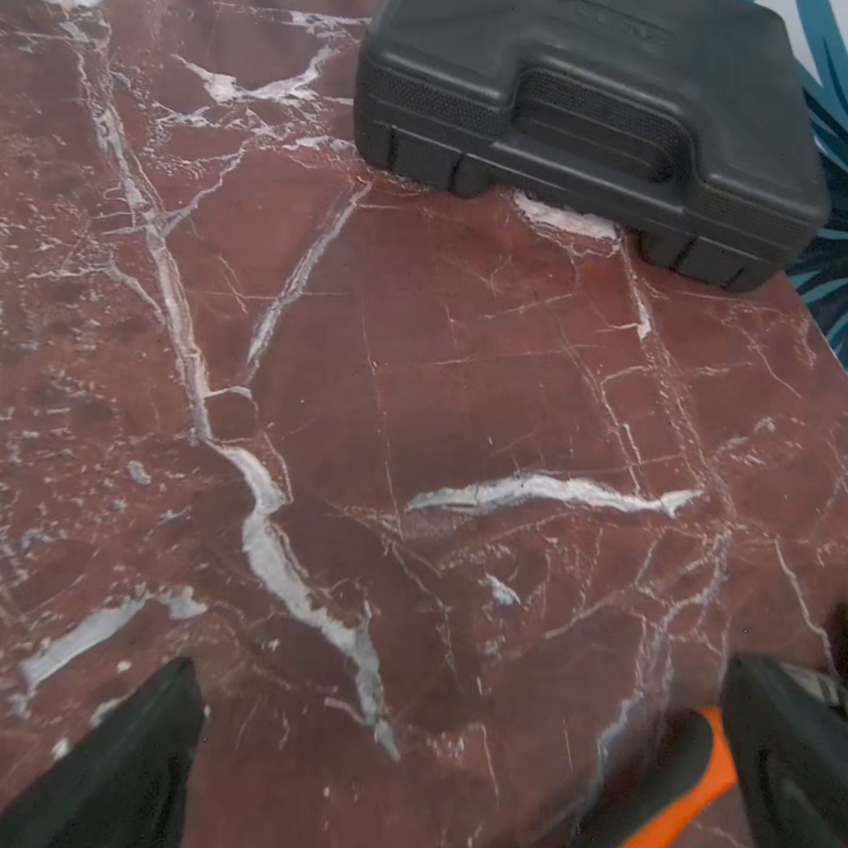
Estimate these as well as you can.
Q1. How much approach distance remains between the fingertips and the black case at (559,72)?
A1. Close to 23.2 cm.

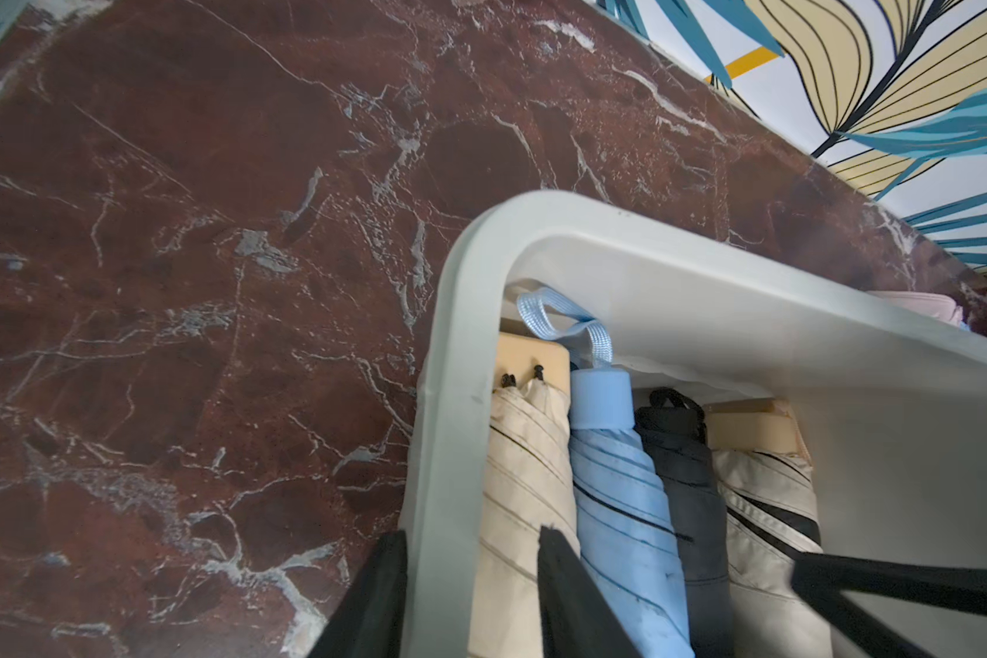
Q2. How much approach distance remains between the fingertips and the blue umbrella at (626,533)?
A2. Close to 3.7 cm.

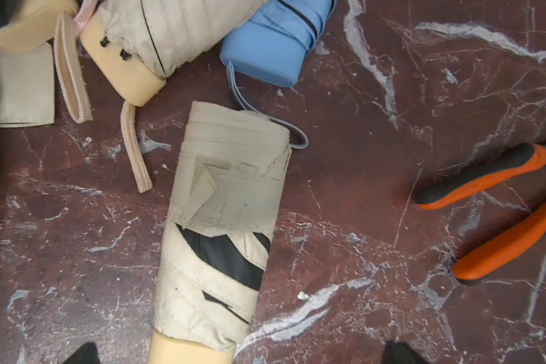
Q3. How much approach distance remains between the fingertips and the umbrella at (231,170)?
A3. Close to 9.8 cm.

